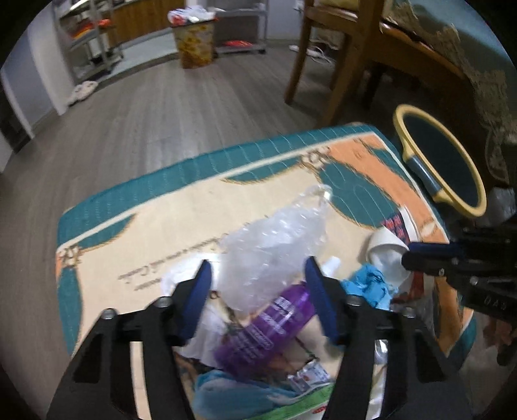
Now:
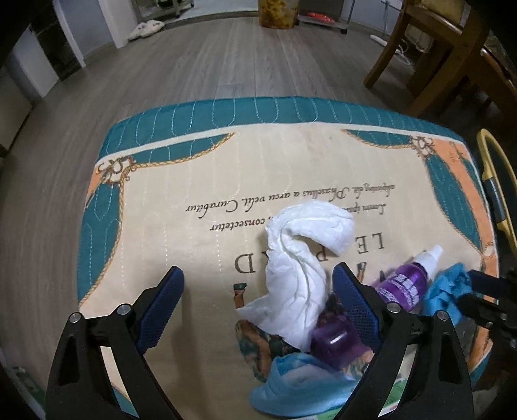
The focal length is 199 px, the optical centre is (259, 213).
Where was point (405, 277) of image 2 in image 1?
[283, 298]
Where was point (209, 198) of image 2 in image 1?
[130, 267]
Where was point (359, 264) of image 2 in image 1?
hidden
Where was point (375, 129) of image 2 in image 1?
[256, 165]
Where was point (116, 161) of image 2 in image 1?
[69, 248]
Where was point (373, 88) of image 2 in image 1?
[293, 102]
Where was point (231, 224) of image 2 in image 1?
[147, 283]
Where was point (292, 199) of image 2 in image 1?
[183, 256]
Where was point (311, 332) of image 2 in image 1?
[216, 353]
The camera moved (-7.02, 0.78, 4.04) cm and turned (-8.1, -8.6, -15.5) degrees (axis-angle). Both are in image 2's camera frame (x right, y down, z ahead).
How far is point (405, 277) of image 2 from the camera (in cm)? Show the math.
Same point in image 1: (283, 298)
Lens distortion: too large to triangulate
Depth by eye ≈ 9.8 cm
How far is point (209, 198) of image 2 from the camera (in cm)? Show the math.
Same point in image 1: (130, 267)
Lens distortion: too large to triangulate
Depth by eye ≈ 13.8 cm
